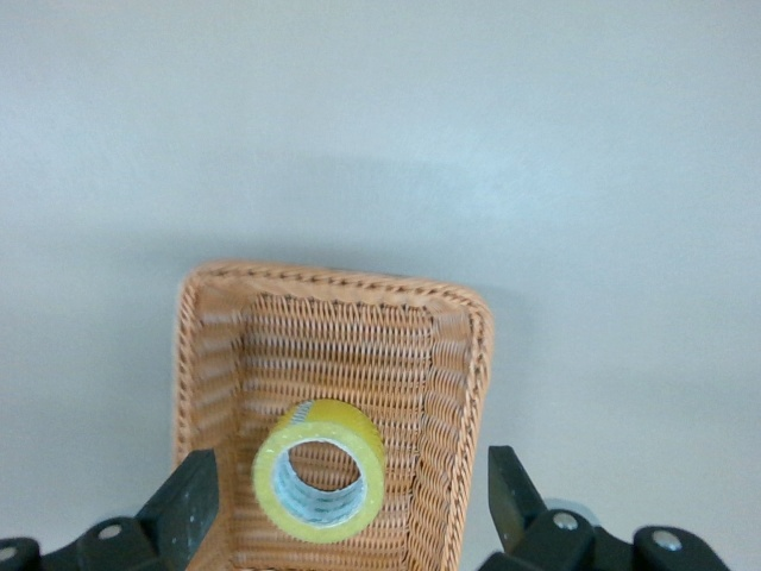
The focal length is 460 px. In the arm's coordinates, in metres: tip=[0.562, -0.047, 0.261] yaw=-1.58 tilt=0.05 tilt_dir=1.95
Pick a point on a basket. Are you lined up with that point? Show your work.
Basket: at (274, 336)
Spot straight below the gripper: (380, 318)
Error right in the picture: about -0.096 m
Error up in the picture: about -0.017 m
Picture right, in the arm's axes = (cos(yaw), sin(yaw)) = (cos(-1.58), sin(-1.58)) = (-0.009, -1.000)
Picture up, in the arm's axes = (-sin(yaw), cos(yaw)) = (1.000, -0.009)
Move = error right * picture right + error up * picture up = -0.096 * (-0.009, -1.000) + (-0.017) * (1.000, -0.009) = (-0.016, 0.096) m
Goal = tip + move = (0.562, -0.047) + (-0.016, 0.096) = (0.546, 0.049) m
Length of the move = sqrt((-0.016)^2 + 0.096^2) = 0.097 m
Lined up (within 0.02 m)? 0.097 >= 0.02, so no
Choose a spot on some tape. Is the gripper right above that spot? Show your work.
Tape: at (315, 516)
Spot straight below the gripper: (380, 318)
Error right in the picture: about -0.057 m
Error up in the picture: about -0.172 m
Picture right, in the arm's axes = (cos(yaw), sin(yaw)) = (cos(-1.58), sin(-1.58)) = (-0.009, -1.000)
Picture up, in the arm's axes = (-sin(yaw), cos(yaw)) = (1.000, -0.009)
Move = error right * picture right + error up * picture up = -0.057 * (-0.009, -1.000) + (-0.172) * (1.000, -0.009) = (-0.171, 0.059) m
Goal = tip + move = (0.562, -0.047) + (-0.171, 0.059) = (0.391, 0.012) m
Length of the move = sqrt((-0.171)^2 + 0.059^2) = 0.181 m
Lined up (within 0.02 m)? 0.181 >= 0.02, so no
